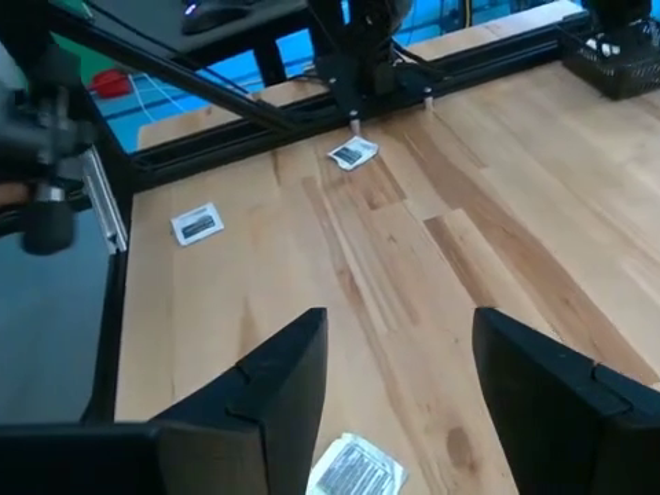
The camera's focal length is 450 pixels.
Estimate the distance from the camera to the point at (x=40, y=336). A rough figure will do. 46 cm.
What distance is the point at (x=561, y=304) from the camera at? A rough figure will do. 35 cm.
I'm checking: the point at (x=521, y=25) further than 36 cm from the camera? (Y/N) Y.
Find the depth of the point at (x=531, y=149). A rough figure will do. 50 cm.
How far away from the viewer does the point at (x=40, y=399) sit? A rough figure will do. 40 cm.
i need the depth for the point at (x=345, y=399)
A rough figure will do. 34 cm.
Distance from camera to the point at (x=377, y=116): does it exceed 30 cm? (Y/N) Y.
